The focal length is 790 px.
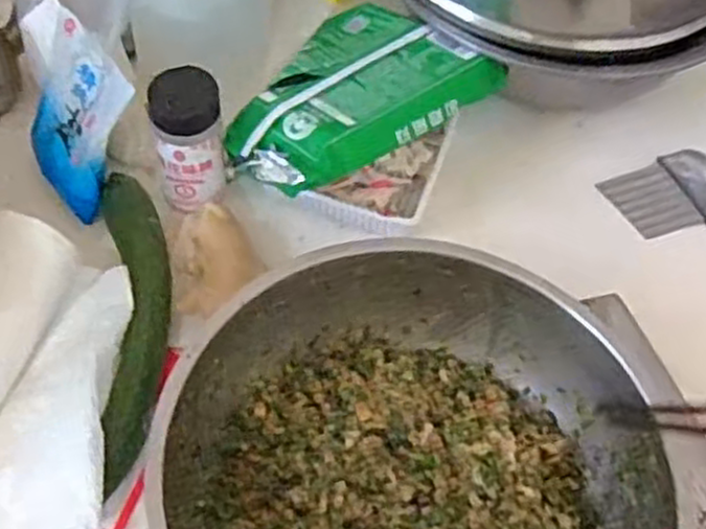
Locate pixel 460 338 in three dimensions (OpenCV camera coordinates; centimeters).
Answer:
(8.0, 5.5, 60.4)

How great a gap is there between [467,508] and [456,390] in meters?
0.089

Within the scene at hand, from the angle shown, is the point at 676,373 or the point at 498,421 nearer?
the point at 498,421

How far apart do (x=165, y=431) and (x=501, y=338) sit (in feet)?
0.840

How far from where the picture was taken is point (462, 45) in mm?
690

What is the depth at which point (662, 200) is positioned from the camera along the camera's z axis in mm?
724

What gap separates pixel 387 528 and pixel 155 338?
21.3cm

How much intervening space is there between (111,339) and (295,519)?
0.183m

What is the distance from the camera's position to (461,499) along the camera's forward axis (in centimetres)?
51.0

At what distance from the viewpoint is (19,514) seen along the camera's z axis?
0.521 m

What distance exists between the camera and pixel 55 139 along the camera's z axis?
654 millimetres

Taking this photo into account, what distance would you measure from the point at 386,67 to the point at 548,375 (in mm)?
286

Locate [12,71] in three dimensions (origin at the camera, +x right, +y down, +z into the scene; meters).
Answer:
(-0.317, -0.179, 0.714)

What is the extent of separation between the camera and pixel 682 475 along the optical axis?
1.897ft

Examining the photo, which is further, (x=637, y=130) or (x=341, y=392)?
(x=637, y=130)

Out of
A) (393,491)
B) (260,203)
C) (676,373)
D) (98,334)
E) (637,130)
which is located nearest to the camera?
(393,491)

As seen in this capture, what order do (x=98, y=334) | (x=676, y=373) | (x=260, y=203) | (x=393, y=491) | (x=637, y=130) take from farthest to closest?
1. (x=637, y=130)
2. (x=260, y=203)
3. (x=676, y=373)
4. (x=98, y=334)
5. (x=393, y=491)

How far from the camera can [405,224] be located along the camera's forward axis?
657 millimetres

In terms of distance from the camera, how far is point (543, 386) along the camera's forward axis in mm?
582

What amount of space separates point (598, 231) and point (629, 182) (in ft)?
0.203

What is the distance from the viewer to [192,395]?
0.508 m

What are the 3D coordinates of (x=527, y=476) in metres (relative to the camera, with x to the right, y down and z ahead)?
(0.113, 0.138, 0.526)

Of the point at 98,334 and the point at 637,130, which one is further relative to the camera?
the point at 637,130
